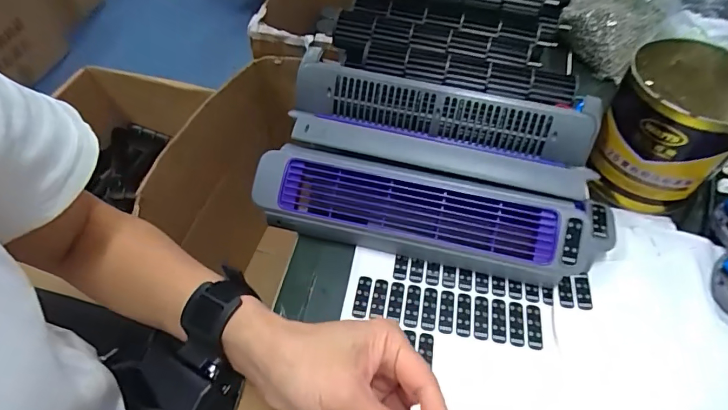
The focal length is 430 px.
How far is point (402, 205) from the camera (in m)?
0.369
